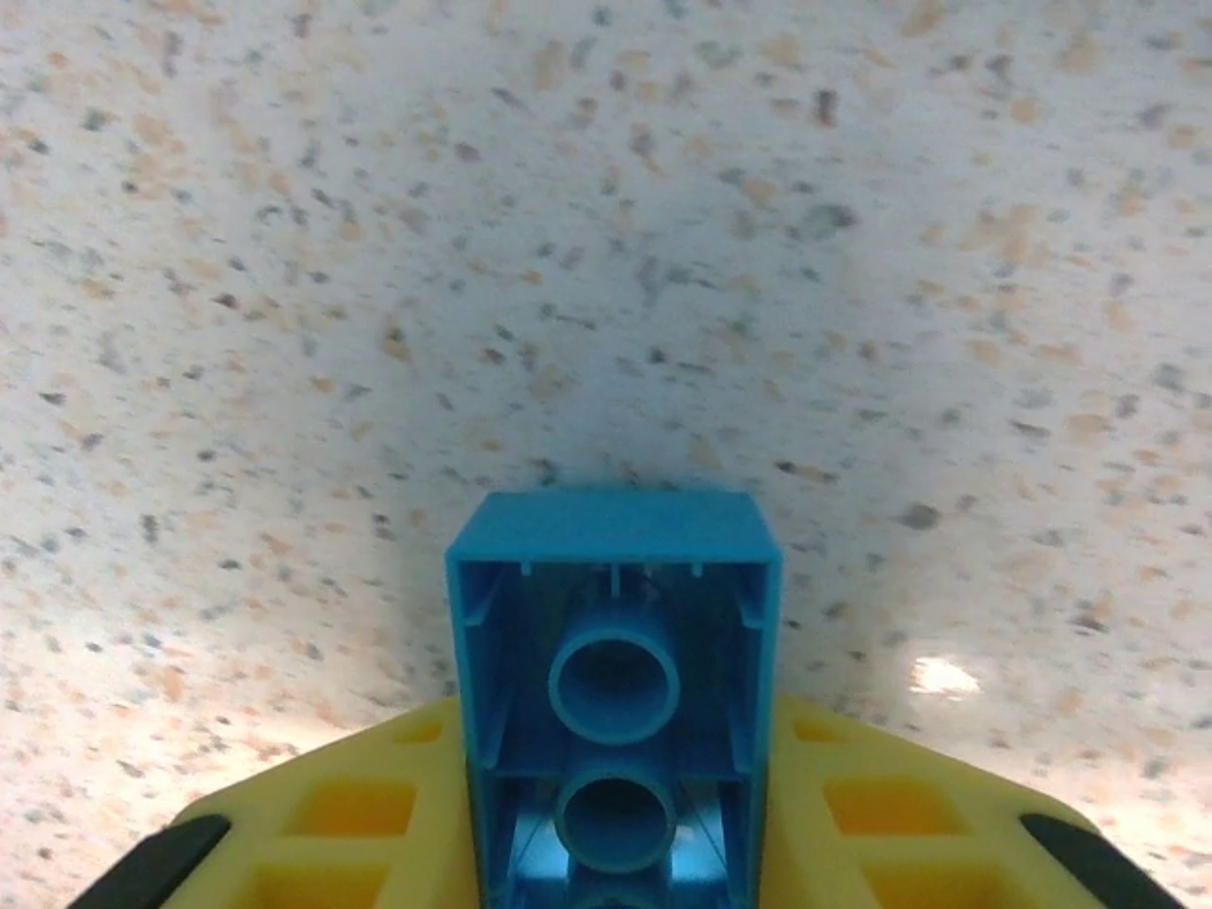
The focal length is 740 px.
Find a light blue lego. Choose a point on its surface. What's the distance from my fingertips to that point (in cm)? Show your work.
Where the fingertips would meet: pixel (619, 737), depth ~ 9.3 cm
Light blue lego: pixel (616, 610), depth ~ 7.6 cm
Ahead = object depth - fingertip depth = 7.6 - 9.3 = -1.7 cm
Right of the fingertips ~ -0.1 cm
Down from the fingertips ~ -1.9 cm
Distance = sqrt(ahead**2 + right**2 + down**2) = sqrt((-1.7)**2 + (-0.1)**2 + (-1.9)**2) = 2.6 cm
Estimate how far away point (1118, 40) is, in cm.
7.5
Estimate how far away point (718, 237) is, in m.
0.085
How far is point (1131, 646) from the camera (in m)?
0.089
